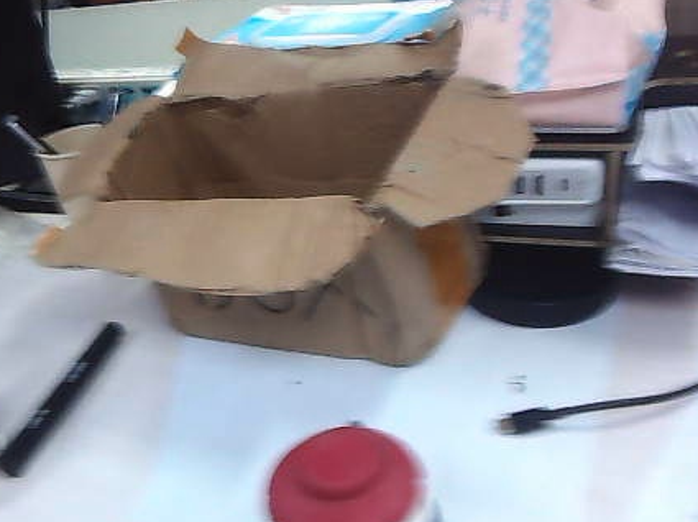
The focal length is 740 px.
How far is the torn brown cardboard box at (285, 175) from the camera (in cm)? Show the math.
Real span: about 19.8 cm
Opposite edges: (261, 345), (303, 49)
Span in pixels = sqrt((303 - 261)^2 + (345 - 49)^2) = 299 px
Distance = focal length * real span / span in pixels = 740 * 19.8 / 299 = 49.0 cm
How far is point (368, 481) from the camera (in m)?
0.29
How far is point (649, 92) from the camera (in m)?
0.51
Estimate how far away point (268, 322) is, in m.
0.49
